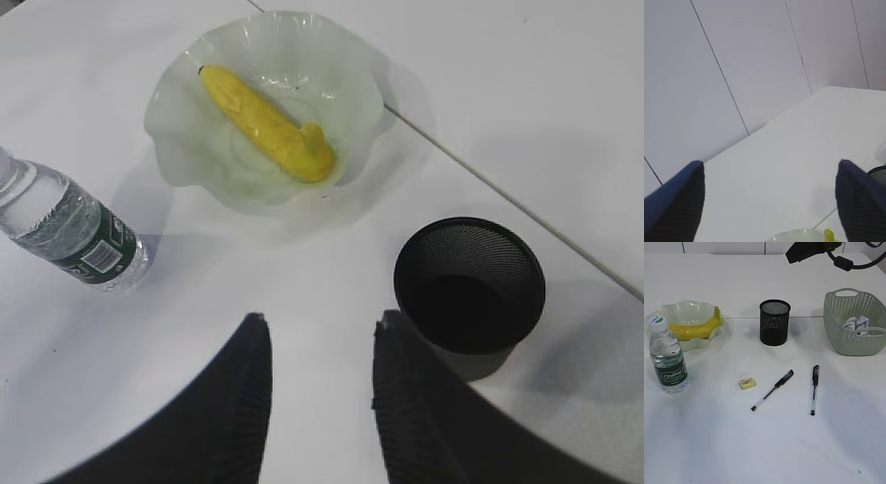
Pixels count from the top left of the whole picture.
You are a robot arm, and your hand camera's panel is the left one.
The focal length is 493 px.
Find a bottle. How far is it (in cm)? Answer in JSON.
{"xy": [66, 227], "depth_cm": 34.2}
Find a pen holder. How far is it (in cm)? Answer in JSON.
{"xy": [468, 284], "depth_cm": 35.3}
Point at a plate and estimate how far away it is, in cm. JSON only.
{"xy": [182, 101], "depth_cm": 45.4}
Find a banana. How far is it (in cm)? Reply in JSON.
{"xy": [267, 125], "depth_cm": 43.0}
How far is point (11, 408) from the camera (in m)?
0.40
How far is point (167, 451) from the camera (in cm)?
6.6
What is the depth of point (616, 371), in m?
0.34
